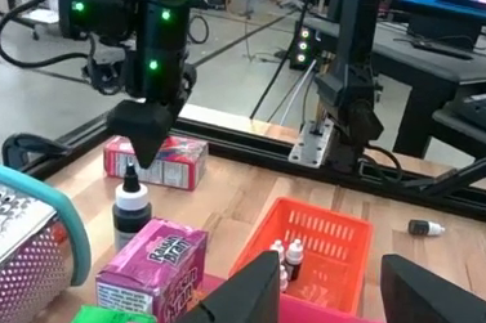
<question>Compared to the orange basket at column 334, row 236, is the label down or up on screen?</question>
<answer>Down.</answer>
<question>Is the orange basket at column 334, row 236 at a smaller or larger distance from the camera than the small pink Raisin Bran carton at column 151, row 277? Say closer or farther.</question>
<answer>Farther.</answer>
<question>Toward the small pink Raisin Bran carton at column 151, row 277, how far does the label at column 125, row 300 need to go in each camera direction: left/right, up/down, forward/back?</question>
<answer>1.4 centimetres right, 1.3 centimetres up and 0.4 centimetres forward.</answer>
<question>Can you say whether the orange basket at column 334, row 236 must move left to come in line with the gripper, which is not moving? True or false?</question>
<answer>True.</answer>
